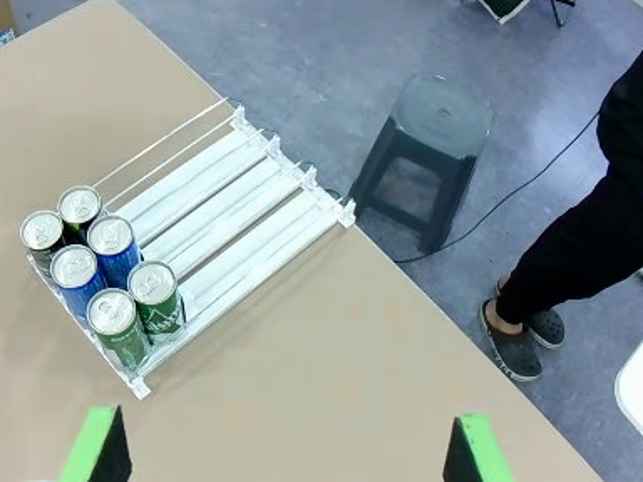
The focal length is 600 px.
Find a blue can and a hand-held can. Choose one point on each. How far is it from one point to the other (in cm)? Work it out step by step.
Blue can: at (74, 268), depth: about 62.2 cm
Hand-held can: at (113, 310), depth: about 60.3 cm
Difference in the image plane: about 6.5 cm
Depth difference = 62.2 - 60.3 = 1.9 cm
Distance = sqrt(difference in the image plane^2 + depth difference^2) = sqrt(6.5^2 + 1.9^2) = 6.8 cm
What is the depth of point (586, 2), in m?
2.559
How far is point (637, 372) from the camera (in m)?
0.757
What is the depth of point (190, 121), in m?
0.899
